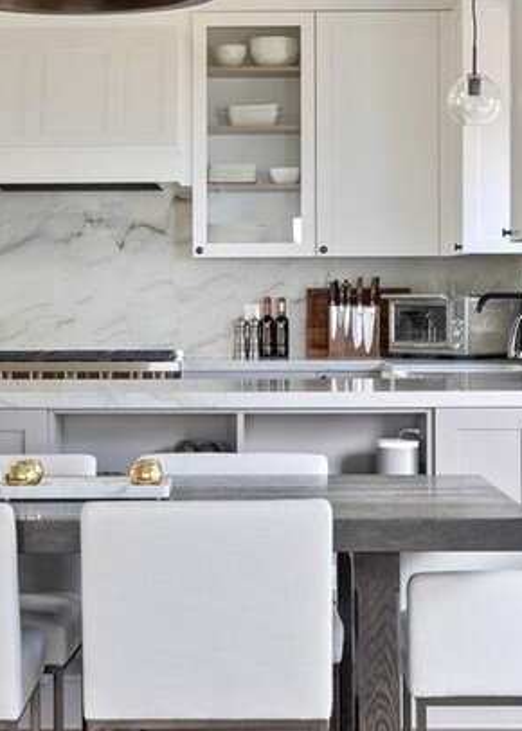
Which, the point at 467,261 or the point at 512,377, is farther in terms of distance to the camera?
the point at 467,261

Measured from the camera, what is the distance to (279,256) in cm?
720

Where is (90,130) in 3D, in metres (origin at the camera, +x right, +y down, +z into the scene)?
(-0.76, -1.05, 7.04)

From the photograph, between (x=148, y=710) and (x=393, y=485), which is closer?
(x=148, y=710)

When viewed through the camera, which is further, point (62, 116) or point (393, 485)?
point (62, 116)

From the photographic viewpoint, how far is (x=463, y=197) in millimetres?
6867

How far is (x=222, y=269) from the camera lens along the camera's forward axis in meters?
7.53

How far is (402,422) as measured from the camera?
4.93m

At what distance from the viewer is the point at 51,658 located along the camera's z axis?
11.6ft

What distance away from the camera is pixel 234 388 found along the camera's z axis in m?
4.88

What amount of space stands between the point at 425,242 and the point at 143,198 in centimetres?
139

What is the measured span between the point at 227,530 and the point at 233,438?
2.10 metres

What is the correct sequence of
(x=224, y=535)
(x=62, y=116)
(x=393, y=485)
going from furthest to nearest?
(x=62, y=116)
(x=393, y=485)
(x=224, y=535)

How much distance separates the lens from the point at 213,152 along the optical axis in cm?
738

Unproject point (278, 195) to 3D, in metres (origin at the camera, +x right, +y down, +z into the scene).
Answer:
(0.08, -0.79, 7.35)

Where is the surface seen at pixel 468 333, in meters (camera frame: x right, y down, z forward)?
(0.94, -0.14, 7.18)

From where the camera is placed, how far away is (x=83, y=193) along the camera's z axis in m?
7.49

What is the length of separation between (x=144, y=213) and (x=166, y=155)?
0.58m

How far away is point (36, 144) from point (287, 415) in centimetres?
261

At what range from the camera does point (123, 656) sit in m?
2.98

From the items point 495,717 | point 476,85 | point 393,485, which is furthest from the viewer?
point 476,85

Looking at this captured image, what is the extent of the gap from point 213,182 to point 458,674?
169 inches

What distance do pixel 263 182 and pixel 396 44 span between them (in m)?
0.86
